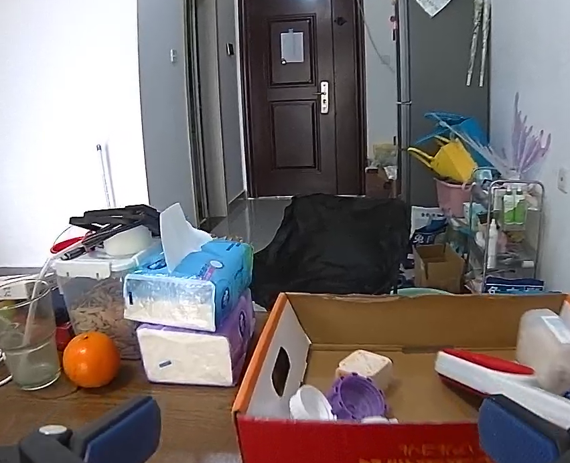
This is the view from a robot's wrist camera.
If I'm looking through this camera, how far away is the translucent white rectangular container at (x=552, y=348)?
41 cm
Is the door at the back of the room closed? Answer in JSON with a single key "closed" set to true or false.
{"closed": true}
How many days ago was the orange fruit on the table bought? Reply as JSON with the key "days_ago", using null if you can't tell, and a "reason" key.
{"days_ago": null, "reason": "A photo can't show when the fruit was bought."}
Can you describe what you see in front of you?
I see a wooden table with an orange, a glass, a clear container and stacked tissue packs on the left, and an open cardboard box holding several items on the right. Behind the table there is something draped in black, and a dark door stands at the far end of the room. Along the right side are a wire rack and various household items.
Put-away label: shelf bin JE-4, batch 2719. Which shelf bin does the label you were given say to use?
The label says to use shelf bin JE-4.
